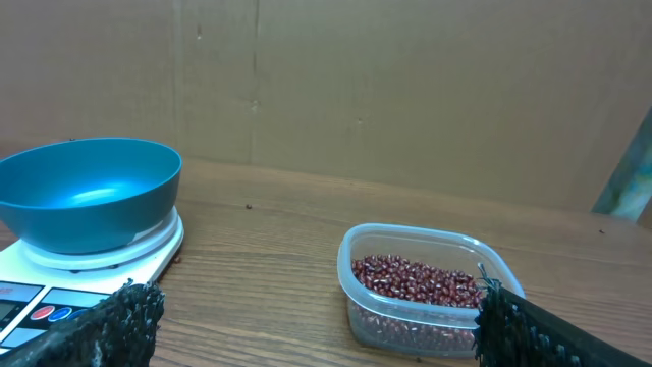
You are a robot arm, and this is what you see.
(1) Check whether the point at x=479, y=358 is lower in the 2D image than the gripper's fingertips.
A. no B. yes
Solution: B
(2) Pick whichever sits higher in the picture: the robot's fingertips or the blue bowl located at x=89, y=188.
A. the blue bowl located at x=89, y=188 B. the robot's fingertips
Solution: A
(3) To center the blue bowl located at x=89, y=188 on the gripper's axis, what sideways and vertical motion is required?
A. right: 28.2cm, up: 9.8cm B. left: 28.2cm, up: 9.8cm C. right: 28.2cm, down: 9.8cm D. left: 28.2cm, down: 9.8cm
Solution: D
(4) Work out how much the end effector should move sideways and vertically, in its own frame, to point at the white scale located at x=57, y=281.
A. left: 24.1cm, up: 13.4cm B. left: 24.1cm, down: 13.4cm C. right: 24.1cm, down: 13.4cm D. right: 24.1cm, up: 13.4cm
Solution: B
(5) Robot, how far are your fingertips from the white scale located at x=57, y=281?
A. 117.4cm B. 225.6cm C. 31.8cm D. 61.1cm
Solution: C
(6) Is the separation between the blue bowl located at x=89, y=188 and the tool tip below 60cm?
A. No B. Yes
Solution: B
